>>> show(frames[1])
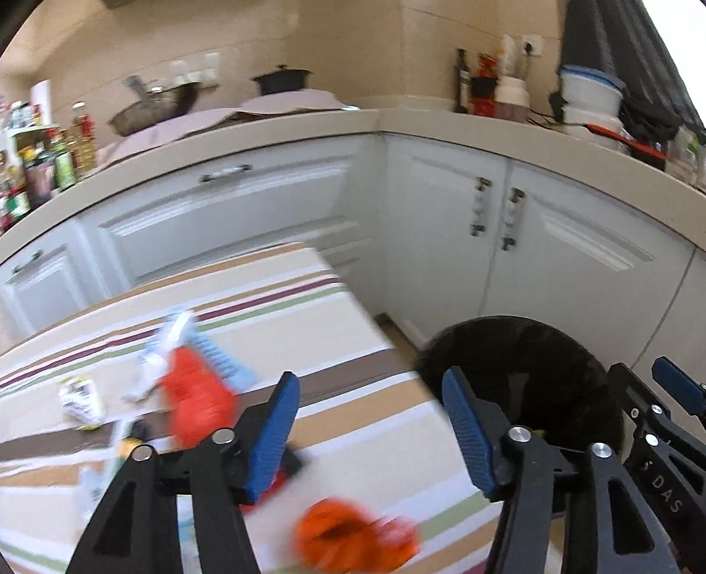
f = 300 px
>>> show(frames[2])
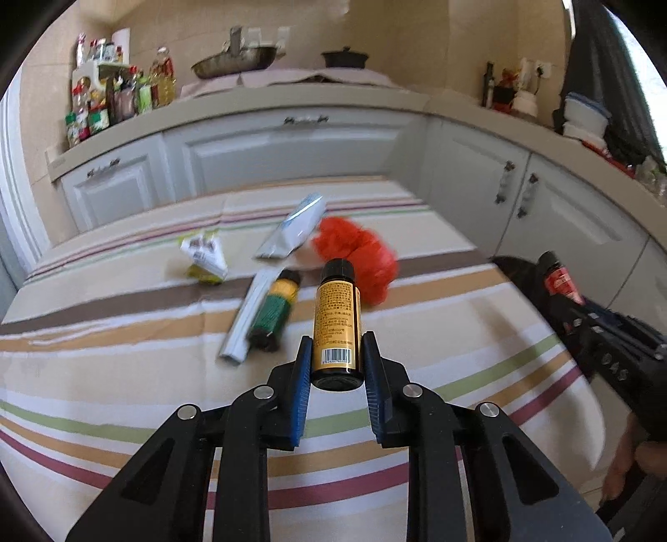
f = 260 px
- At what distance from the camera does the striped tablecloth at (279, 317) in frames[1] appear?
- Maybe 11.4 in.
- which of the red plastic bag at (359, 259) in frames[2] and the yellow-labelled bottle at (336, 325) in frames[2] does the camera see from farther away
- It's the red plastic bag.
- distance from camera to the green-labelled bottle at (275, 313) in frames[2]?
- The camera is 6.7 in from the green-labelled bottle at (275, 313) in frames[2].
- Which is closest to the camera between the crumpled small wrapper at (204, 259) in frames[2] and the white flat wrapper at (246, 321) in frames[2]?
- the white flat wrapper
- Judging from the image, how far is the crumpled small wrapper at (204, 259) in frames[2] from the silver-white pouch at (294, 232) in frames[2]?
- ~3.7 in
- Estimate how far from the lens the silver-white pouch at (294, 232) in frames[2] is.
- The camera is 10.0 in from the silver-white pouch at (294, 232) in frames[2].
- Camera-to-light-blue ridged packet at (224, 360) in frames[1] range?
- 9.0 in or so.
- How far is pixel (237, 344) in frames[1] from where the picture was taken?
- The camera is 10.2 in from pixel (237, 344) in frames[1].
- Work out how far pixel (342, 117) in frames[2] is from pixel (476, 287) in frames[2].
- approx 24.6 in
